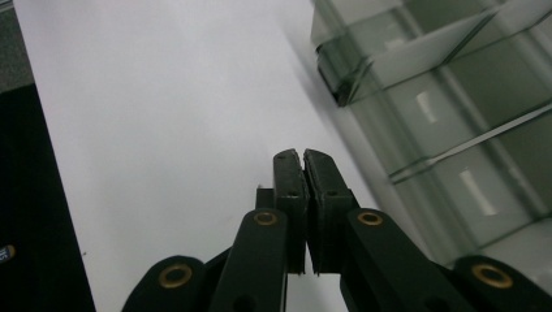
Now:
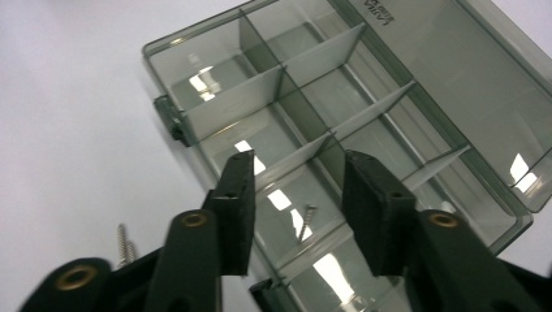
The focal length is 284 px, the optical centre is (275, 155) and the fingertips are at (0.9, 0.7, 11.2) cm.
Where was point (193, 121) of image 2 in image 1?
[378, 69]
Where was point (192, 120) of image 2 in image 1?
[377, 67]
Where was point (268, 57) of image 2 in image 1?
[469, 2]
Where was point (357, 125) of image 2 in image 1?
out of view
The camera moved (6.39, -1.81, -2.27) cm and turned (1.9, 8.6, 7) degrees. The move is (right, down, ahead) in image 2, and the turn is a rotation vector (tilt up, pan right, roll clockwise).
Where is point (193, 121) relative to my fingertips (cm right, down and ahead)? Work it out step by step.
Match in image 1: (378, 69)
Lens distortion: small
Without the rotation = (378, 69) rotated by (-1.9, -8.6, -7) degrees = (321, 73)
Shift in x = 321 - 193 = 128 px
Pixels from centre = 321 - 275 = 46 px
Depth = (focal length * move right - pixels from centre * move ahead) / shift = (284 * 6.39 - 46 * (-2.27)) / 128 = (1814.76 - (-104.42)) / 128 = 1919.18 / 128 = 15.0 cm
Right of the camera = (x - centre x) * depth / focal length = (193 - 275) * 15.0 / 284 = -4.3 cm
Down from the camera = (y - centre y) * depth / focal length = (121 - 155) * 15.0 / 284 = -1.8 cm
Offset = (right, down, depth) - fingertips = (-4.3, -1.8, 15.0) - (0.9, 0.7, 11.2) = (-5.2, -2.5, 3.8) cm
Would closing now pinch that exact spot? no
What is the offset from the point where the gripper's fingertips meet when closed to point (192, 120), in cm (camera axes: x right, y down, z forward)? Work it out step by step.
Match in image 1: (377, 67)
Lens distortion: small
Without the rotation = (377, 67) rotated by (-1.9, -8.6, -7) degrees = (320, 72)
Shift in x = 320 - 192 = 128 px
Pixels from centre = 320 - 275 = 45 px
Depth = (focal length * move right - pixels from centre * move ahead) / shift = (284 * 6.39 - 45 * (-2.27)) / 128 = (1814.76 - (-102.15)) / 128 = 1916.91 / 128 = 15.0 cm
Right of the camera = (x - centre x) * depth / focal length = (192 - 275) * 15.0 / 284 = -4.4 cm
Down from the camera = (y - centre y) * depth / focal length = (120 - 155) * 15.0 / 284 = -1.8 cm
Offset = (right, down, depth) - fingertips = (-4.4, -1.8, 15.0) - (0.9, 0.7, 11.2) = (-5.3, -2.5, 3.8) cm
Would closing now pinch that exact spot? no
